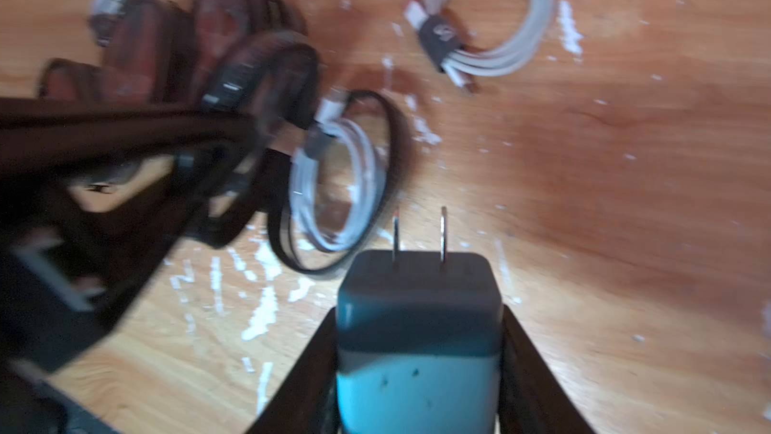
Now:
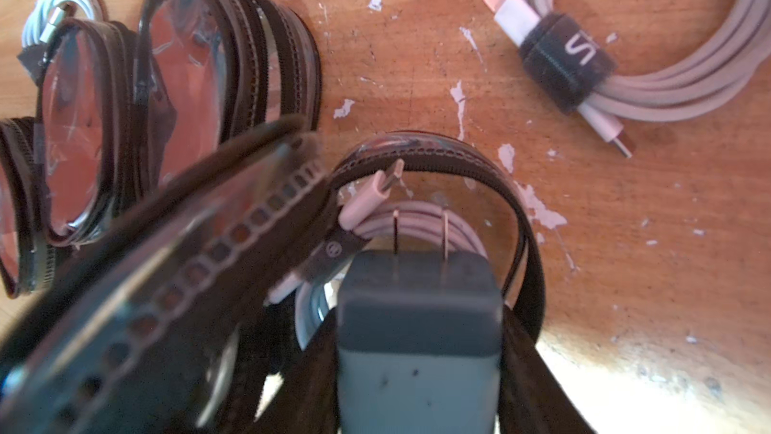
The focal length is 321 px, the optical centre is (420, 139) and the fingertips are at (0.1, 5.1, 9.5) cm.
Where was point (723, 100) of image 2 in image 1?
[517, 68]
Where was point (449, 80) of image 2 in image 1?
[383, 54]
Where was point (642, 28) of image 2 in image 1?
[487, 29]
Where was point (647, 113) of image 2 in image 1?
[478, 71]
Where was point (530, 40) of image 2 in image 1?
[422, 29]
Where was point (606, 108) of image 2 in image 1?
[457, 67]
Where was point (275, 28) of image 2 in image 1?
[279, 12]
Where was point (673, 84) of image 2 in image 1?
[492, 57]
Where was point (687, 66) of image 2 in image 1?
[500, 49]
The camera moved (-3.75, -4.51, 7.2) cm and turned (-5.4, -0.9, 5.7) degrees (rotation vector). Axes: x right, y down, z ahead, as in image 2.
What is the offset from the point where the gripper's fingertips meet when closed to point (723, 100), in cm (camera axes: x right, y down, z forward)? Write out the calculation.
In image 1: (517, 68)
Lens distortion: small
Corrected for the turn = (517, 68) rotated by (5.4, 0.9, -5.7) degrees = (516, 25)
Disparity in x = 516 - 723 = -207 px
Pixels from centre = 516 - 420 = 96 px
Depth = (focal length * move right - pixels from centre * move ahead) / disparity = (321 * (-3.75) - 96 * 7.2) / (-207) = (-1203.75 - 691.2) / (-207) = -1894.95 / (-207) = 9.2 cm
Right of the camera = (x - centre x) * depth / focal length = (723 - 420) * 9.2 / 321 = 8.7 cm
Down from the camera = (y - centre y) * depth / focal length = (100 - 139) * 9.2 / 321 = -1.1 cm
From the fingertips = (right, down, depth) - fingertips = (8.7, -1.1, 9.2) - (0.1, 5.1, 9.5) = (8.6, -6.2, -0.3) cm
Between the fingers? no
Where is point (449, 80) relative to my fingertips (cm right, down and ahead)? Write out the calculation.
In image 1: (383, 54)
Lens distortion: small
Corrected for the turn = (383, 54) rotated by (5.4, 0.9, -5.7) degrees = (377, 25)
Disparity in x = 377 - 449 = -72 px
Pixels from centre = 377 - 420 = -43 px
Depth = (focal length * move right - pixels from centre * move ahead) / disparity = (321 * (-3.75) - (-43) * 7.2) / (-72) = (-1203.75 - (-309.6)) / (-72) = -894.15 / (-72) = 12.4 cm
Right of the camera: about 1.1 cm
Down from the camera: about -2.1 cm
From the fingertips = (right, down, depth) - fingertips = (1.1, -2.1, 12.4) - (0.1, 5.1, 9.5) = (1.0, -7.2, 2.9) cm
Between the fingers? no
